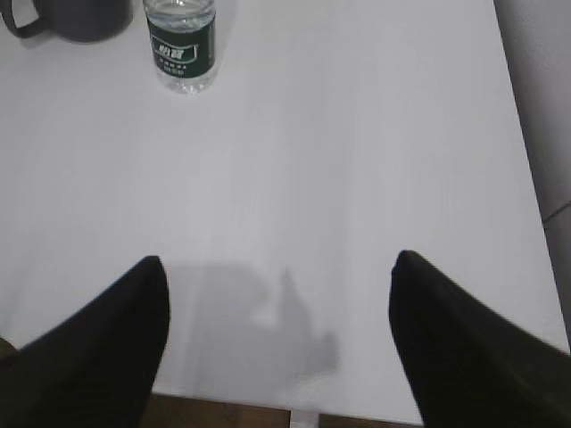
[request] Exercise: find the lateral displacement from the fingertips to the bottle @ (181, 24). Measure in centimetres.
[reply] It comes to 7.3 centimetres to the left.
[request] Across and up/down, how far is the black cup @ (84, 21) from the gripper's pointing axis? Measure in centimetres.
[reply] Move the gripper 17.3 centimetres to the left and 5.3 centimetres up.
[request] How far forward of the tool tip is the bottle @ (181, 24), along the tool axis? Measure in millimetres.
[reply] 266 millimetres in the pointing direction.
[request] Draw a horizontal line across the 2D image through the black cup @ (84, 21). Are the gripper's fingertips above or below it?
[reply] The gripper's fingertips appear below the black cup @ (84, 21) in the 2D image.
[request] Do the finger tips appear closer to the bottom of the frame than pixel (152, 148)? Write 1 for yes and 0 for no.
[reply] 1.
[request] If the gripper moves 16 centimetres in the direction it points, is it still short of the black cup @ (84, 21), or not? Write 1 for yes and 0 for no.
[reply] 1
